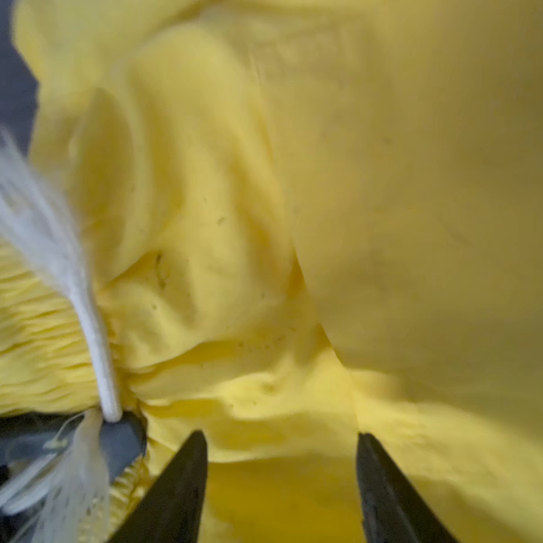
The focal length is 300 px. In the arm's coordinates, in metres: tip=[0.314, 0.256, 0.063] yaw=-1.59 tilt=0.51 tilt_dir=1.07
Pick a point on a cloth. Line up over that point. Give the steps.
Cloth: pixel (447, 195)
Where the gripper would land: (324, 373)
Gap right in the picture ≈ 0.040 m
Gap up in the picture ≈ 0.071 m
Picture right, in the arm's axes = (cos(yaw), sin(yaw)) = (cos(-1.59), sin(-1.59)) = (-0.019, -1.000)
Picture up, in the arm's axes = (-sin(yaw), cos(yaw)) = (1.000, -0.019)
Move = gap right · picture right + gap up · picture up = 0.040 · (-0.019, -1.000) + 0.071 · (1.000, -0.019) = (0.070, -0.041) m
New position = tip + move = (0.314, 0.256) + (0.070, -0.041) = (0.384, 0.215) m
Length of the move = √(0.070² + (-0.041)²) = 0.081 m
Lined up before the move (within 0.02 m)? 0.081 ≥ 0.02, so no
